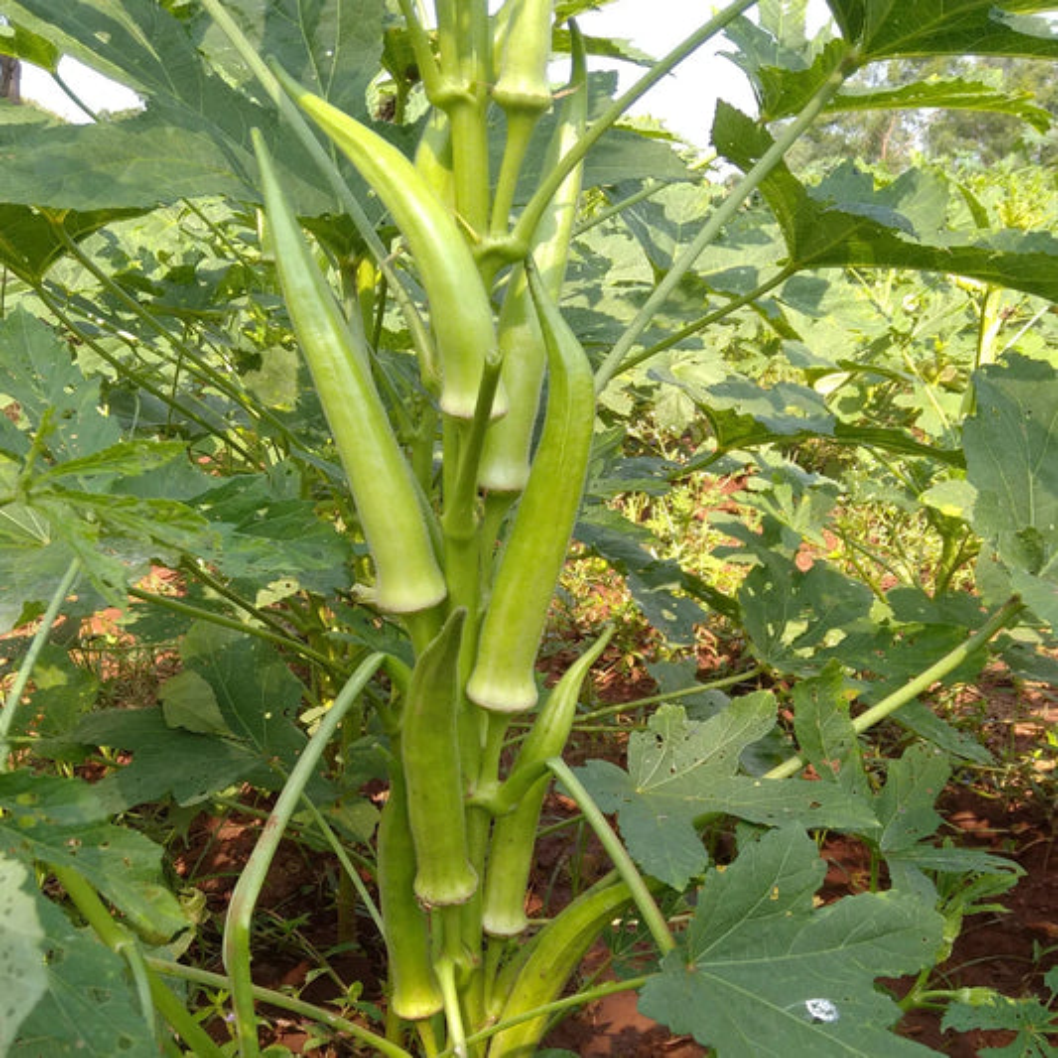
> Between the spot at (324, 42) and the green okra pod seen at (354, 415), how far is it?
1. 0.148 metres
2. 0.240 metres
1
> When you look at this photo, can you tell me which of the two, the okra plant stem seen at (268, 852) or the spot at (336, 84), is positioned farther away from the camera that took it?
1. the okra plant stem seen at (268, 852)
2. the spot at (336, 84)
2
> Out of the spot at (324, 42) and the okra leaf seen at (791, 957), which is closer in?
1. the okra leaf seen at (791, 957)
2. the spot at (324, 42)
1
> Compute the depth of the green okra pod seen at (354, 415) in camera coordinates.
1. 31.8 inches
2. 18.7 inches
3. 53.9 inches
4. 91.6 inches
2
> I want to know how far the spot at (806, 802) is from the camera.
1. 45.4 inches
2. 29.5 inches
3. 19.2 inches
3
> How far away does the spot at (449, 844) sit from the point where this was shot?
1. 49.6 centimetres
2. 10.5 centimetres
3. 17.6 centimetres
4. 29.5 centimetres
1
